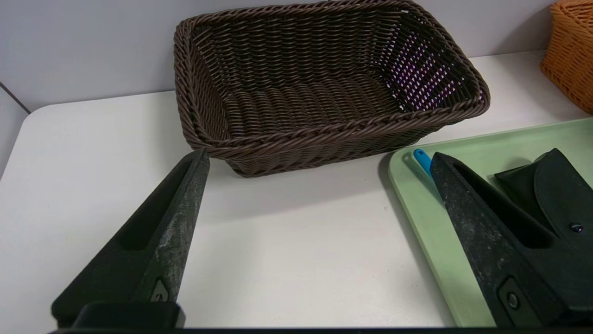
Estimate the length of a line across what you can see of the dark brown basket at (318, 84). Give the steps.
True span ≈ 29.6 cm
Opposite edges: (178, 103), (465, 57)
Span in the image = √((465 - 178)² + (103 - 57)²) = 291 px
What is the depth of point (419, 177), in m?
0.347
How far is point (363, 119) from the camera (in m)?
0.264
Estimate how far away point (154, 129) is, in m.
0.381
